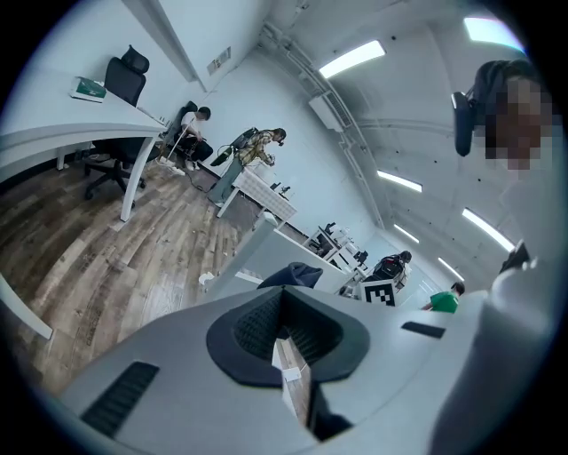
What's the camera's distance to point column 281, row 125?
8.9 feet.
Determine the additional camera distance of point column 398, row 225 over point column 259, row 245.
13.7 feet.
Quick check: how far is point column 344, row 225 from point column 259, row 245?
17.9 feet.
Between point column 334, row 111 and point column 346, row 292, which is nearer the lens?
Point column 346, row 292.
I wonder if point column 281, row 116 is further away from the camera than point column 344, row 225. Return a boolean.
False
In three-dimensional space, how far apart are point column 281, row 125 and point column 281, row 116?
0.7 feet.
